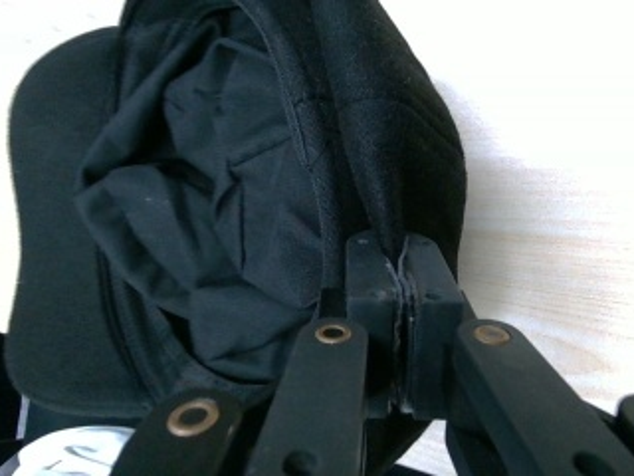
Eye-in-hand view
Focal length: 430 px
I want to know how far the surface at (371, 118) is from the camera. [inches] 4.1 inches
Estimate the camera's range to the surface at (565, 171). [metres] 0.162 metres
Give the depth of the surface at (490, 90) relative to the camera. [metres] 0.177 metres
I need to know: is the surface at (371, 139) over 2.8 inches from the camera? yes
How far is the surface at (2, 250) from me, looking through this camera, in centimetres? 38.5 centimetres
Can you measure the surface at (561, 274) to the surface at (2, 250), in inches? 16.8 inches
